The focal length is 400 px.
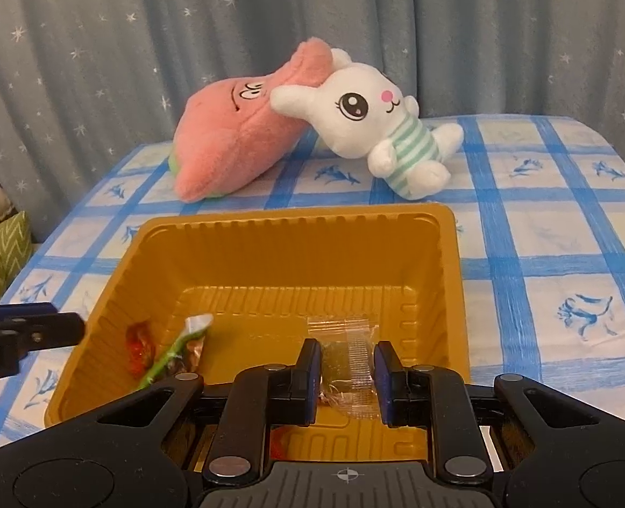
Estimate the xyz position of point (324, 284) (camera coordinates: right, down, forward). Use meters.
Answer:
(0.010, 0.025, 0.336)

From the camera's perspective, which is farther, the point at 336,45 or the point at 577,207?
the point at 336,45

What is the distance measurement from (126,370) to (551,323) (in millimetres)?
334

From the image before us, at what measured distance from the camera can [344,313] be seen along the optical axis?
0.32 m

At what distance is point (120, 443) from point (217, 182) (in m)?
0.37

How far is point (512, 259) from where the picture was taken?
0.32m

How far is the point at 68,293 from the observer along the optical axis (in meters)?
0.41

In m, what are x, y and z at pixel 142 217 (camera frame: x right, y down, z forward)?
(-0.223, -0.047, 0.495)

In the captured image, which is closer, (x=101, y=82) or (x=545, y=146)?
(x=545, y=146)

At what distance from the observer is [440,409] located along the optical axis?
0.07 meters

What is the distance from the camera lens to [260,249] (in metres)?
0.33

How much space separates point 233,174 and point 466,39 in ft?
1.26

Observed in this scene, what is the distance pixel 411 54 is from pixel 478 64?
102 mm

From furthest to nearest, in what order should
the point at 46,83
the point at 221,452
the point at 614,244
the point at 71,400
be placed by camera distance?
the point at 46,83, the point at 614,244, the point at 71,400, the point at 221,452

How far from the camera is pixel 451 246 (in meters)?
0.26

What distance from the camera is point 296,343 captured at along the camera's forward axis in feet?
1.00

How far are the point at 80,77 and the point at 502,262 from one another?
31.78 inches

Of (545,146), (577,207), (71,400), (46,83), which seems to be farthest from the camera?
(46,83)

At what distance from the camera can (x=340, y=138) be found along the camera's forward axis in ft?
1.19

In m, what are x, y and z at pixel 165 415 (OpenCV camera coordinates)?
(-0.029, 0.032, 0.072)

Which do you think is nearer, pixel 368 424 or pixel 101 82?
pixel 368 424

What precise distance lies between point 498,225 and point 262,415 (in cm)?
34.7

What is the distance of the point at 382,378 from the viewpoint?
0.357ft
